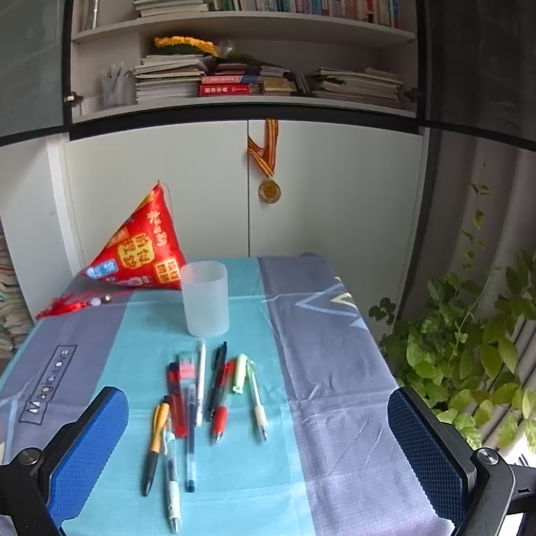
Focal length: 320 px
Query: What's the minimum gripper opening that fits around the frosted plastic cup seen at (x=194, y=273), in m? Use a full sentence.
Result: A gripper closing on the frosted plastic cup seen at (x=194, y=273) needs an opening of about 0.064 meters.
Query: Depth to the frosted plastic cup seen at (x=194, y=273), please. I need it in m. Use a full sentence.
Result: The estimated depth of the frosted plastic cup seen at (x=194, y=273) from the camera is 0.474 meters.
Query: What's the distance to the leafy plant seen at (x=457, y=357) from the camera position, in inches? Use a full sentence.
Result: Looking through the camera, the leafy plant seen at (x=457, y=357) is about 23.6 inches away.
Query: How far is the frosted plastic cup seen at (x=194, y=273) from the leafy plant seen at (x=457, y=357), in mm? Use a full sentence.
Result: Measured point to point, the frosted plastic cup seen at (x=194, y=273) and the leafy plant seen at (x=457, y=357) are 582 millimeters apart.
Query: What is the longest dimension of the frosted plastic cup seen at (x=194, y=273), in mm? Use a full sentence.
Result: Lengthwise, the frosted plastic cup seen at (x=194, y=273) comes in at around 115 millimeters.
